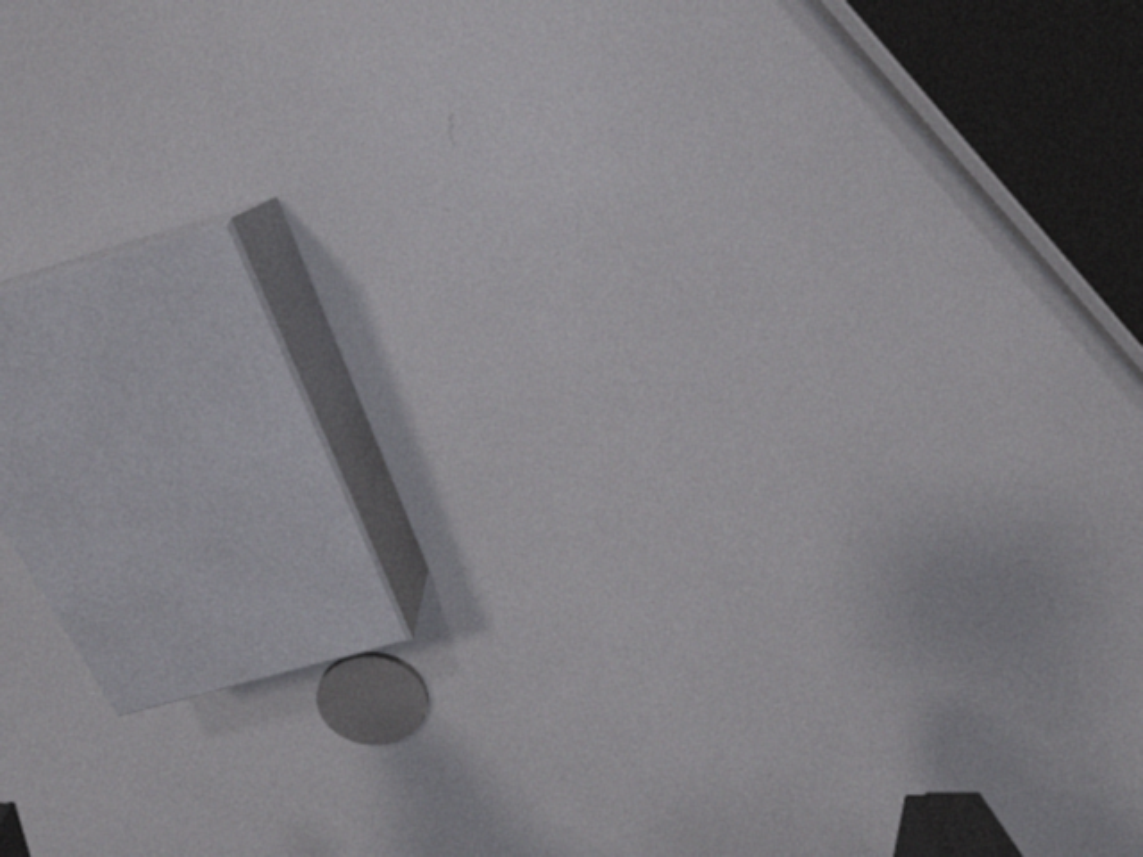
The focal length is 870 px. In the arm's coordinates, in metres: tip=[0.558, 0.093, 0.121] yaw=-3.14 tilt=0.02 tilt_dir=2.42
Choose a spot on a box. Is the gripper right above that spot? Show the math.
Box: pixel (197, 465)
Spot straight below the gripper: (495, 554)
Error right in the image ~ -0.045 m
Error up in the image ~ 0.030 m
Image right, in the arm's axes = (cos(yaw), sin(yaw)) = (cos(-3.14), sin(-3.14)) = (-1.000, -0.002)
Image up, in the arm's axes = (-sin(yaw), cos(yaw)) = (0.002, -1.000)
Move = error right * image right + error up * image up = -0.045 * (-1.000, -0.002) + 0.030 * (0.002, -1.000) = (0.045, -0.030) m
Target = tip + move = (0.558, 0.093) + (0.045, -0.030) = (0.603, 0.063) m
Distance to move = sqrt(0.045**2 + (-0.030)**2) = 0.054 m
Lined up (within 0.02 m)? 0.054 >= 0.02, so no
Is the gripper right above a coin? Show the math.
Coin: pixel (372, 698)
Spot straight below the gripper: (495, 554)
Error right in the image ~ -0.026 m
Error up in the image ~ -0.033 m
Image right, in the arm's axes = (cos(yaw), sin(yaw)) = (cos(-3.14), sin(-3.14)) = (-1.000, -0.002)
Image up, in the arm's axes = (-sin(yaw), cos(yaw)) = (0.002, -1.000)
Move = error right * image right + error up * image up = -0.026 * (-1.000, -0.002) + (-0.033) * (0.002, -1.000) = (0.026, 0.033) m
Target = tip + move = (0.558, 0.093) + (0.026, 0.033) = (0.584, 0.126) m
Distance to move = sqrt(0.026**2 + 0.033**2) = 0.042 m
Lined up (within 0.02 m)? 0.042 >= 0.02, so no
